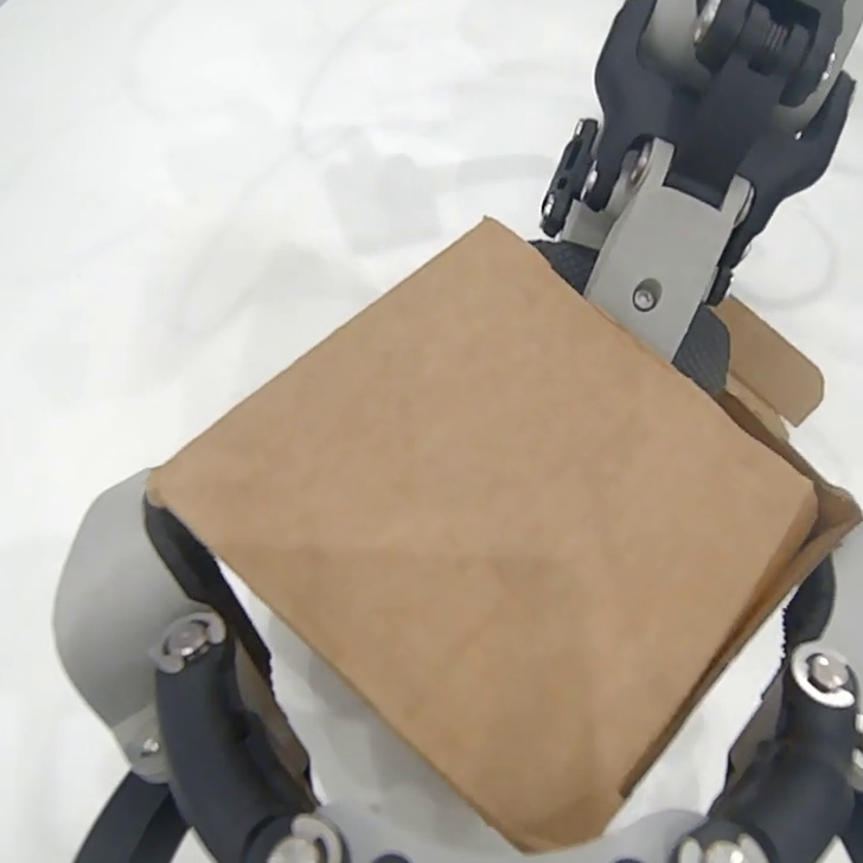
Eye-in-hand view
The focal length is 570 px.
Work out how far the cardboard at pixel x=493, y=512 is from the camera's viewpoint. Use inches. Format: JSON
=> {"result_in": 3.4}
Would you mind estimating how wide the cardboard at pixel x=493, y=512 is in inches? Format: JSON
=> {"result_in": 3.2}
